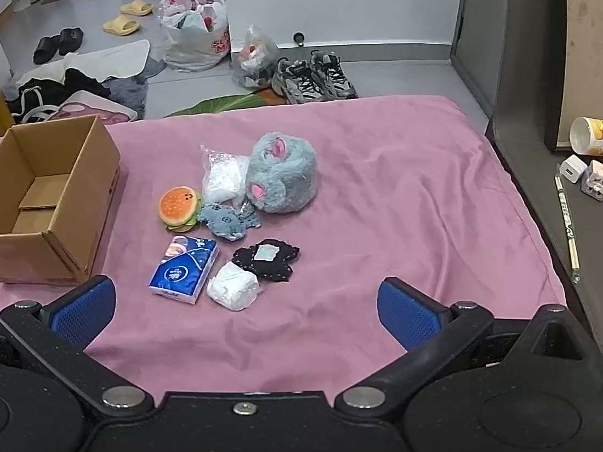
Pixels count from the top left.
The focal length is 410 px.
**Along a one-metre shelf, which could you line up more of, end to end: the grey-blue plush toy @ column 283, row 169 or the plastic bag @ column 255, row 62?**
the grey-blue plush toy

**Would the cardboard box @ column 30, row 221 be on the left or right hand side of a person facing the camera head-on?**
right

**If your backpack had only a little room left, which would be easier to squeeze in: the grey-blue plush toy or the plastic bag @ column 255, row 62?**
the grey-blue plush toy

